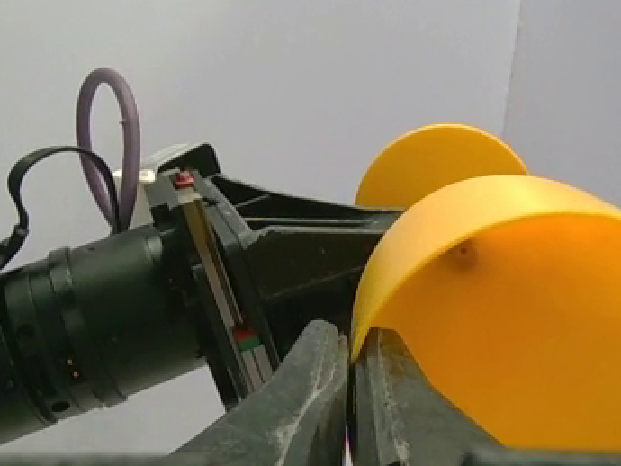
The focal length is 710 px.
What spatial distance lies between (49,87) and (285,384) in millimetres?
504

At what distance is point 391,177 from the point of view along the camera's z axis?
10.52 inches

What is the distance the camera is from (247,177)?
0.657 metres

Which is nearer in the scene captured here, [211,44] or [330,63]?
[211,44]

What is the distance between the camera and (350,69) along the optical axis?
70.4cm

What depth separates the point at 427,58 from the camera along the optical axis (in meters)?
0.757

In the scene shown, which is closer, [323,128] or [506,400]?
[506,400]

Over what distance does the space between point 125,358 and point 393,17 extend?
0.571 meters

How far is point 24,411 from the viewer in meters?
0.236

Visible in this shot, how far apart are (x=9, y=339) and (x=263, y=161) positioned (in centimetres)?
44.8

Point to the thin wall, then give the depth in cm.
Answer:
(584, 317), 17.4 cm

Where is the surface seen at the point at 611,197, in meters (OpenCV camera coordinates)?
(0.316, -0.038, 0.722)

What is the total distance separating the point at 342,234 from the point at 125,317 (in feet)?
0.252

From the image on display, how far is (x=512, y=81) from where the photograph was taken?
837 mm

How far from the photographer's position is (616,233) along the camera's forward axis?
15.6cm

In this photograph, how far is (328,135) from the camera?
0.700 meters

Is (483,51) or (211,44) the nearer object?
(211,44)

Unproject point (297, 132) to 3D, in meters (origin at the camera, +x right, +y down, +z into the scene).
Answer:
(-0.011, -0.096, 0.681)
